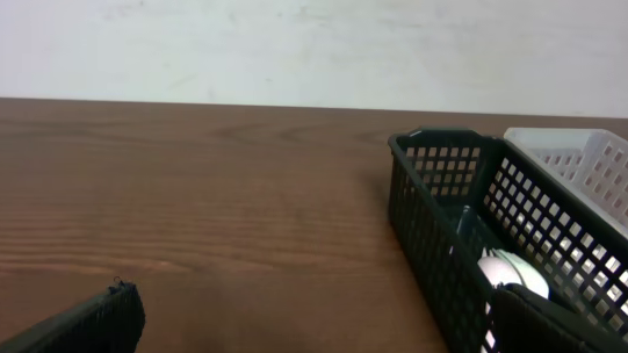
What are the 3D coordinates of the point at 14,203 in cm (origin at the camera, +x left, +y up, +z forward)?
(29.0, -2.6, 36.1)

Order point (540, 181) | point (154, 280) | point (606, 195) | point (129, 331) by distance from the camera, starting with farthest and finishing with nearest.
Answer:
point (606, 195), point (540, 181), point (154, 280), point (129, 331)

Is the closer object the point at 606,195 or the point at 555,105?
the point at 606,195

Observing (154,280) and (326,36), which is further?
(326,36)

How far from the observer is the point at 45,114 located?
1.715ft

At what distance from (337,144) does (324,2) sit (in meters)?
0.203

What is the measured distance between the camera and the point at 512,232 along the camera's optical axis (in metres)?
0.357

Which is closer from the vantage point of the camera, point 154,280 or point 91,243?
point 154,280

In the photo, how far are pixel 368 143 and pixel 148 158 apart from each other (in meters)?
0.289

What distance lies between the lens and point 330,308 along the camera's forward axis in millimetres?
295

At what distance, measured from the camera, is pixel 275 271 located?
32.2 centimetres

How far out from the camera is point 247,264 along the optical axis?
325mm

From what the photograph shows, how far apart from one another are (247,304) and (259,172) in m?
0.187

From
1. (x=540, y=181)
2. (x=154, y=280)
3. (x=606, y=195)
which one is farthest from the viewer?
(x=606, y=195)

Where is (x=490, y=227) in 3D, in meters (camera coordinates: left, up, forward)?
(-0.180, -0.051, 0.384)

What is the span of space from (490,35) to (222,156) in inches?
17.74

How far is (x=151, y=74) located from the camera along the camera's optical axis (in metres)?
0.560

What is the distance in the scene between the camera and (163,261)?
0.318 m

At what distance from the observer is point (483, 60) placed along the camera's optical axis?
0.606 m

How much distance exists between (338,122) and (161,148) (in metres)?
0.257

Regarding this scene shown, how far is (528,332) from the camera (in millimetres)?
81

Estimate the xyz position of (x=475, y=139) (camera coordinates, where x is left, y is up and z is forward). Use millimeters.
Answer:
(-162, 37, 377)

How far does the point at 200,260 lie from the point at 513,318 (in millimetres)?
279
